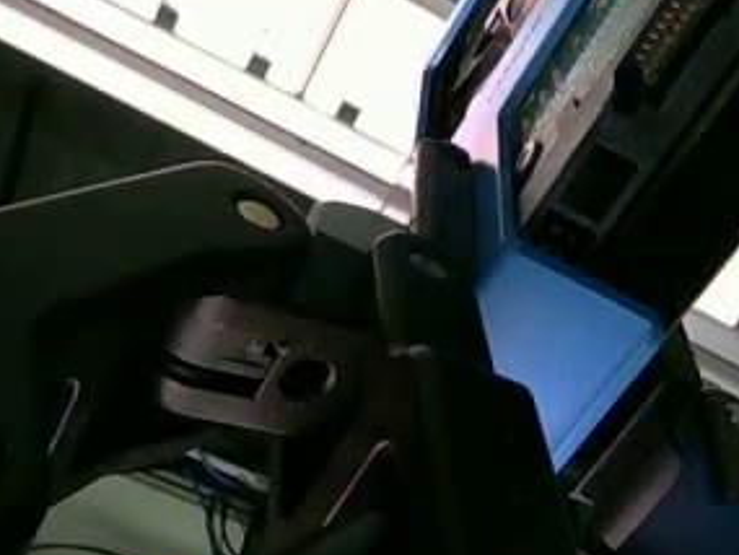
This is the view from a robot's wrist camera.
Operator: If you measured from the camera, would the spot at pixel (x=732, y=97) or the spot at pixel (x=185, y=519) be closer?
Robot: the spot at pixel (x=732, y=97)
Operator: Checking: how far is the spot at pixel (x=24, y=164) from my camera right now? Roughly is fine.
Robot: approximately 1.4 meters
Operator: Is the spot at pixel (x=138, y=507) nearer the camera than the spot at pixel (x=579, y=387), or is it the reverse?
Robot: the spot at pixel (x=579, y=387)
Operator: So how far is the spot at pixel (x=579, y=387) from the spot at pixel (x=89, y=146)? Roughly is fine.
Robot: approximately 1.3 meters
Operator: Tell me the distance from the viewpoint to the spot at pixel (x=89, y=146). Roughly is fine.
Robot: approximately 1.4 meters
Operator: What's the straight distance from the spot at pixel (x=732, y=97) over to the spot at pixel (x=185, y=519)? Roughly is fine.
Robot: approximately 1.4 meters
